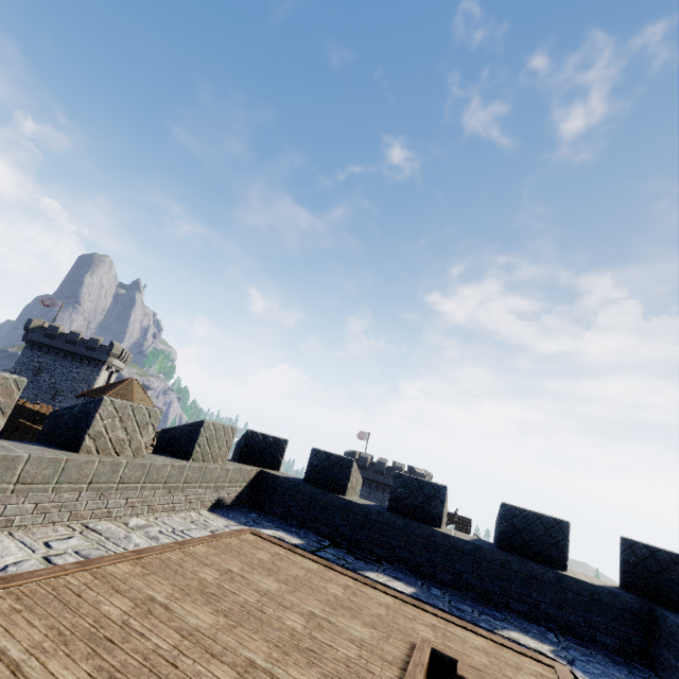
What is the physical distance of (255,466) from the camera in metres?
10.2

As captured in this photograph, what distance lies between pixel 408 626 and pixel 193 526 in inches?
172

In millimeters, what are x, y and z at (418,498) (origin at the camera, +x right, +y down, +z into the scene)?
(1983, 3978, 8516)

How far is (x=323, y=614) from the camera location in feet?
15.7

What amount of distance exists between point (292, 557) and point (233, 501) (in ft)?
10.1

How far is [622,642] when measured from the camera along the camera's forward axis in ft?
20.5

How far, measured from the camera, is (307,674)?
351 centimetres

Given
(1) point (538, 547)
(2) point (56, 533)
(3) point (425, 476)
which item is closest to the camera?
(2) point (56, 533)

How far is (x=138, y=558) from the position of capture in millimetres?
4934

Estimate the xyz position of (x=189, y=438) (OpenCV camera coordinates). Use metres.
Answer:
(-3.58, 2.36, 8.09)

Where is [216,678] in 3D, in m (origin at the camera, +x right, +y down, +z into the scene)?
(-1.13, 3.13, 3.13)

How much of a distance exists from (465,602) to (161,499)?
648 centimetres

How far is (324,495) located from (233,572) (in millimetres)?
3949

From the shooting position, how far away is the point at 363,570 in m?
7.03

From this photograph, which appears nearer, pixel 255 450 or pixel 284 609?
pixel 284 609

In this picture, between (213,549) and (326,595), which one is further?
(213,549)

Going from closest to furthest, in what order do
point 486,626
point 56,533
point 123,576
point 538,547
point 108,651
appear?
1. point 108,651
2. point 123,576
3. point 56,533
4. point 486,626
5. point 538,547

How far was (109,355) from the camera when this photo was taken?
49.5m

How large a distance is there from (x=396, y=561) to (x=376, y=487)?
141ft

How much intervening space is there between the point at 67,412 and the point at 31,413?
3498 cm

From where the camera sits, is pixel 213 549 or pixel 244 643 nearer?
pixel 244 643

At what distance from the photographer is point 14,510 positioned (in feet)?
15.5

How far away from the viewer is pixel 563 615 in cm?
665
